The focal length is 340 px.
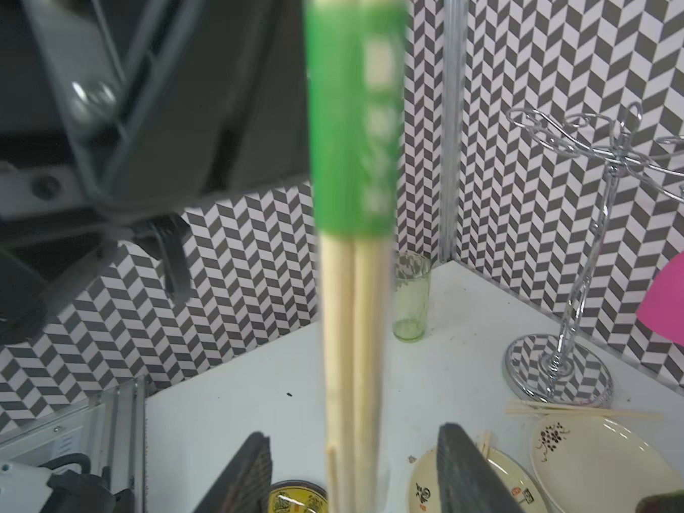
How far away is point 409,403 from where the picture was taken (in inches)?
20.90

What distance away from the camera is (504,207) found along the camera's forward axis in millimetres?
685

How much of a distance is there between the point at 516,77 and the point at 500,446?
0.544 metres

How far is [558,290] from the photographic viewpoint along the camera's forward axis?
0.630m

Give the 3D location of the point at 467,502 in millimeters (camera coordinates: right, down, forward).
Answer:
(25, 47, 70)

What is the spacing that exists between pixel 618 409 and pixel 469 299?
29.5cm

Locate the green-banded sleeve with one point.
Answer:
(353,119)

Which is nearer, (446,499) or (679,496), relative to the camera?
(446,499)

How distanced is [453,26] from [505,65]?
12.3 cm

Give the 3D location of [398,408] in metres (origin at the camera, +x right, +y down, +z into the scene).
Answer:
(0.086, 0.218, 0.526)

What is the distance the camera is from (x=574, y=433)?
0.465 m

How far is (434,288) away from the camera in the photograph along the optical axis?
77.8cm

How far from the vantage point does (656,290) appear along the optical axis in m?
0.384

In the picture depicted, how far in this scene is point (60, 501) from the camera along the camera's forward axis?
0.973 feet

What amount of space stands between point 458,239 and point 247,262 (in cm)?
50.0

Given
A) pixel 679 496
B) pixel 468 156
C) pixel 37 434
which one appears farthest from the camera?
pixel 468 156

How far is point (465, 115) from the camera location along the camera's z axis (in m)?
0.703

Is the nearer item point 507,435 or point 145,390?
point 507,435
